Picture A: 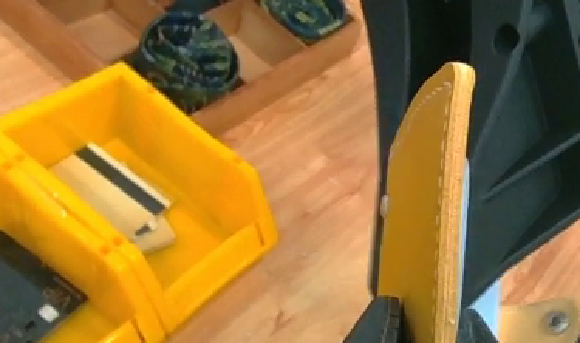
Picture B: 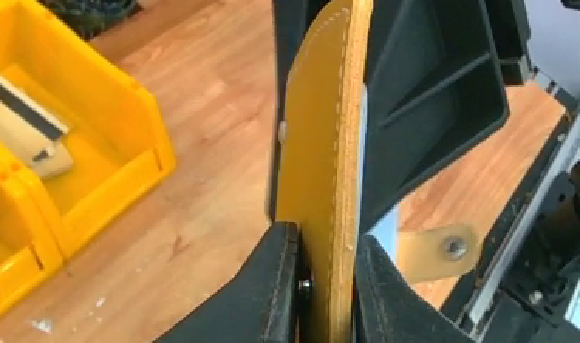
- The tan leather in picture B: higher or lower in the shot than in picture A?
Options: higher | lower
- higher
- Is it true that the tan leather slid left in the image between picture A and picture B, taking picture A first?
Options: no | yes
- yes
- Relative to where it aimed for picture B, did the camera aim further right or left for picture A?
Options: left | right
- left
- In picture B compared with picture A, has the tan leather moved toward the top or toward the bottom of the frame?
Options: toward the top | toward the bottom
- toward the top
